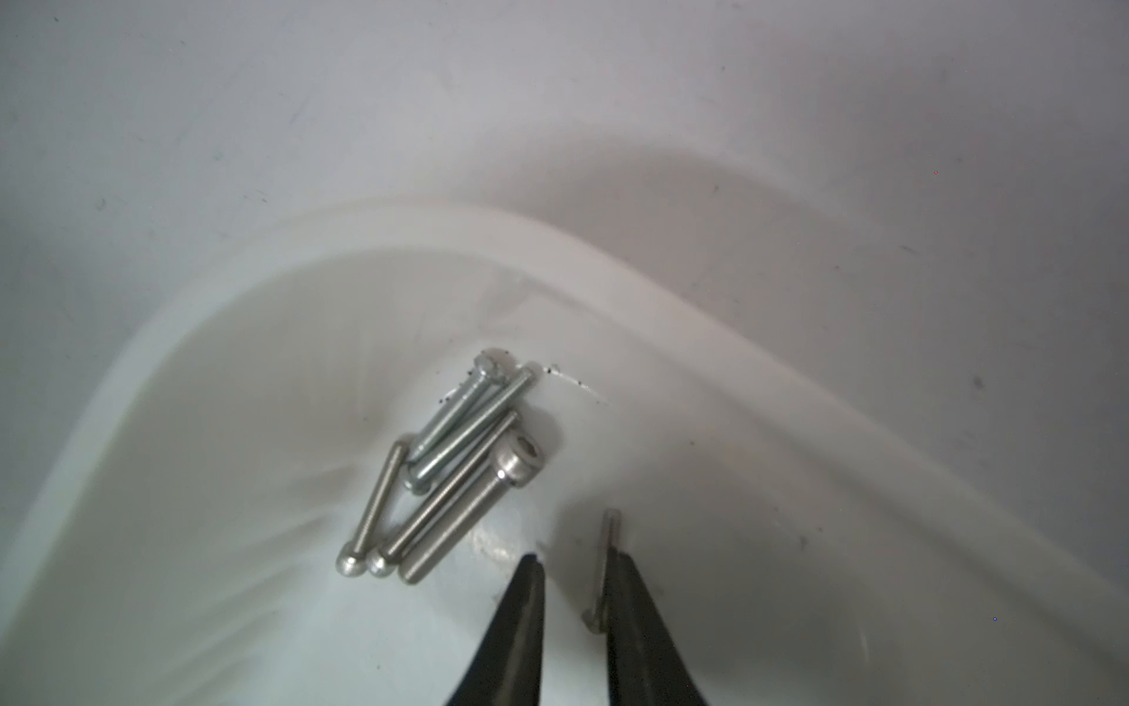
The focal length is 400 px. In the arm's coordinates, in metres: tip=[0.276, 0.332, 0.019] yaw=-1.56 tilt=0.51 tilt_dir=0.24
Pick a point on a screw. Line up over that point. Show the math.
Screw: at (515, 454)
Going straight down, the gripper lands at: (572, 557)
Gap right in the picture: about -0.014 m
Gap up in the picture: about 0.025 m
Picture right, in the arm's axes = (cos(yaw), sin(yaw)) = (cos(-1.56), sin(-1.56)) = (0.011, -1.000)
Picture up, in the arm's axes = (-sin(yaw), cos(yaw)) = (1.000, 0.011)
Move = gap right * picture right + gap up * picture up = -0.014 * (0.011, -1.000) + 0.025 * (1.000, 0.011) = (0.025, 0.014) m
New position = tip + move = (0.276, 0.332) + (0.025, 0.014) = (0.301, 0.346) m
Length of the move = sqrt(0.025^2 + 0.014^2) = 0.029 m
Lined up before moving (within 0.02 m)? 0.029 >= 0.02, so no
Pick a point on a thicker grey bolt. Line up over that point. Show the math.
Thicker grey bolt: at (425, 469)
Going straight down, the gripper lands at: (572, 557)
Gap right in the picture: about -0.040 m
Gap up in the picture: about 0.020 m
Picture right, in the arm's axes = (cos(yaw), sin(yaw)) = (cos(-1.56), sin(-1.56)) = (0.011, -1.000)
Picture up, in the arm's axes = (-sin(yaw), cos(yaw)) = (1.000, 0.011)
Move = gap right * picture right + gap up * picture up = -0.040 * (0.011, -1.000) + 0.020 * (1.000, 0.011) = (0.020, 0.040) m
New position = tip + move = (0.276, 0.332) + (0.020, 0.040) = (0.296, 0.372) m
Length of the move = sqrt(0.020^2 + 0.040^2) = 0.045 m
Lined up before moving (within 0.02 m)? 0.045 >= 0.02, so no
